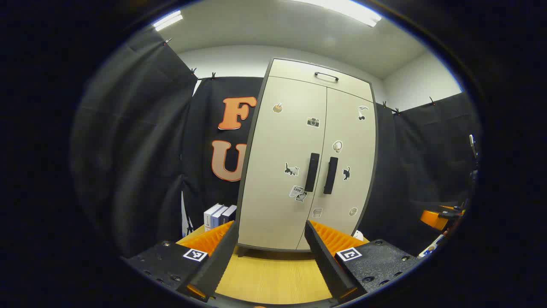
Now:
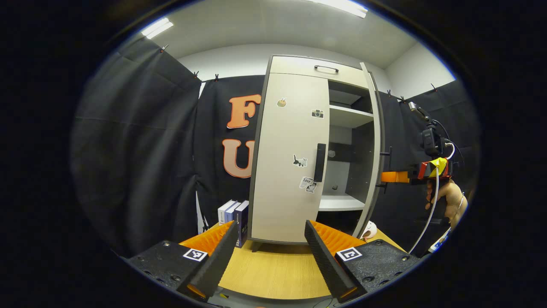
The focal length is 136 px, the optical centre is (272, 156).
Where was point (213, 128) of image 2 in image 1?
[204, 127]
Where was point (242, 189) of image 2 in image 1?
[230, 193]
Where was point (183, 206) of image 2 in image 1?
[168, 206]
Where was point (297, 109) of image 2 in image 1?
[293, 116]
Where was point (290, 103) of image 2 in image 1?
[286, 109]
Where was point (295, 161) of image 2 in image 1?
[287, 170]
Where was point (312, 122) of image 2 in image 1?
[307, 130]
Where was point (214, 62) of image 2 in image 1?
[212, 60]
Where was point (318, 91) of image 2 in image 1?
[316, 98]
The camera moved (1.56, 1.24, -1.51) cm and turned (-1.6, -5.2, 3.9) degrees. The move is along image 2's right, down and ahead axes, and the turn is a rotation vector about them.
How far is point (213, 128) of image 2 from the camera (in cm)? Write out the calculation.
Match in image 1: (204, 127)
Lens distortion: too large to triangulate
Estimated depth ≈ 113.4 cm
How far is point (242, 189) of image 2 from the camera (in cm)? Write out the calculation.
Match in image 1: (230, 193)
Lens distortion: too large to triangulate
Estimated depth ≈ 110.1 cm
